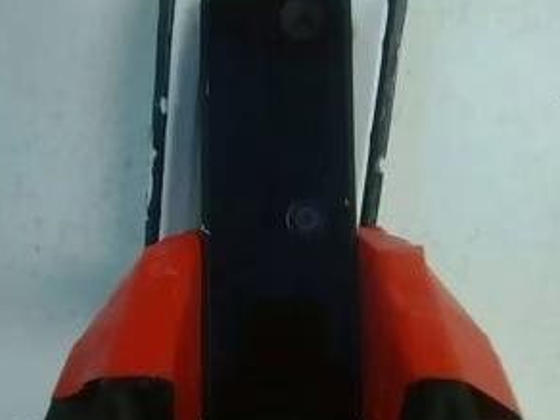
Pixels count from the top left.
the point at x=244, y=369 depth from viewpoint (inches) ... 4.1
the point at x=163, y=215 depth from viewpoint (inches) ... 4.7
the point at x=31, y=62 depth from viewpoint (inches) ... 5.4
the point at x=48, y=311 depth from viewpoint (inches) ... 5.5
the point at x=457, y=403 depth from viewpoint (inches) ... 2.7
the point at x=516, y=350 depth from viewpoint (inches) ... 6.0
